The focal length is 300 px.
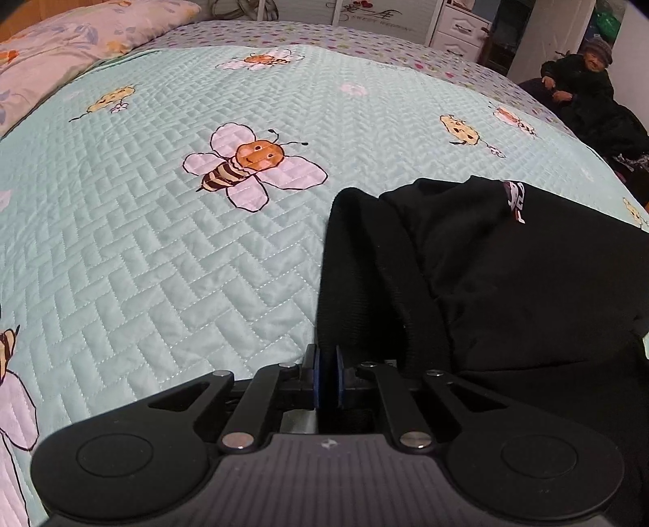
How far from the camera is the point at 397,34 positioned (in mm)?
1780

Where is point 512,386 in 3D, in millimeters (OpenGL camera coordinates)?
(104, -60, -145)

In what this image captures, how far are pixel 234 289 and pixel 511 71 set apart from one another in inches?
157.56

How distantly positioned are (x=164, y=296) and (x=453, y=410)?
17.7 cm

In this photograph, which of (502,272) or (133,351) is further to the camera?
(502,272)

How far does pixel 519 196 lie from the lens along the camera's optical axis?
0.283 meters

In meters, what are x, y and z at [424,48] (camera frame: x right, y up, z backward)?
(0.448, 1.105, -1.085)

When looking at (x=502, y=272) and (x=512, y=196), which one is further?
(x=512, y=196)

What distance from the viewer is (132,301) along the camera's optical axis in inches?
6.69

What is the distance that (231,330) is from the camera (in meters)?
0.173

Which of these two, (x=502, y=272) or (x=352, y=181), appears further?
(x=352, y=181)

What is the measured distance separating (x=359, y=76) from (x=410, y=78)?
0.162m

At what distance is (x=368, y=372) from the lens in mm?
100

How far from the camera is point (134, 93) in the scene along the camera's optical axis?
0.369m

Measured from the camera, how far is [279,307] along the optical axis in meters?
0.188

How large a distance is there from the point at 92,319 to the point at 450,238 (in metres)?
0.262

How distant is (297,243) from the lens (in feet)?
0.723

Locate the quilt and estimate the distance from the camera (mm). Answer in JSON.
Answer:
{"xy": [170, 243], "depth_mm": 205}
